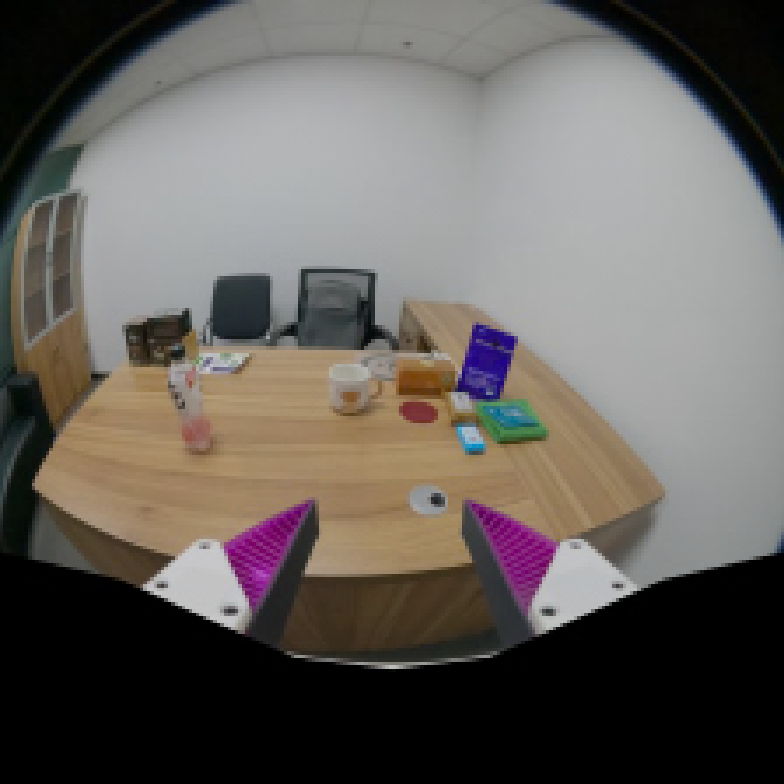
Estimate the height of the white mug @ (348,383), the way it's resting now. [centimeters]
8.8 cm
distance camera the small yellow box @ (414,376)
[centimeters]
75.6 cm
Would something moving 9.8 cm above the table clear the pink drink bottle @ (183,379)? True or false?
False
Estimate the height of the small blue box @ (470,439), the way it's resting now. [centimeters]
2.1 cm
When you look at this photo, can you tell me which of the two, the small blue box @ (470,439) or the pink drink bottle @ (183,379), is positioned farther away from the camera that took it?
The small blue box
